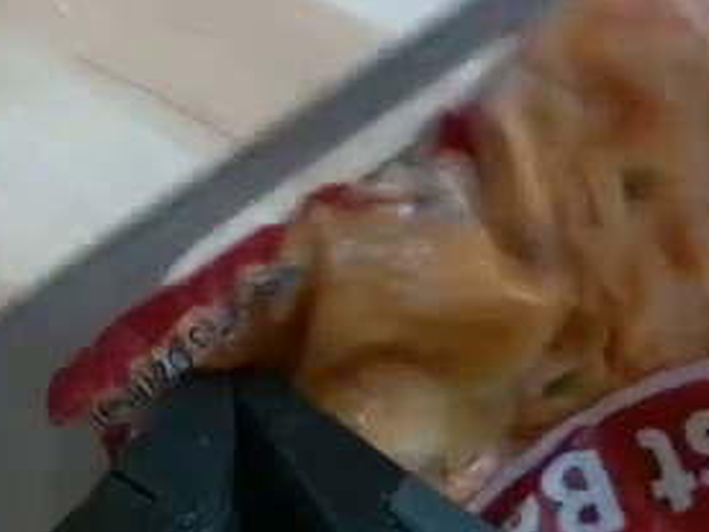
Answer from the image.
Find the distance between the spot at (494, 458) and the camera.
It's 10.4 centimetres away.

distance the spot at (612, 502) and the spot at (597, 119)
I get 4.5 centimetres.

Which one's nearer, the spot at (57, 34) or the spot at (566, 394)?
The nearer one is the spot at (566, 394).

How far from the camera would you say the spot at (612, 502) is?
The depth is 10.4 centimetres.

hey which is further back, the spot at (301, 163) or the spot at (432, 283)
The spot at (301, 163) is farther.

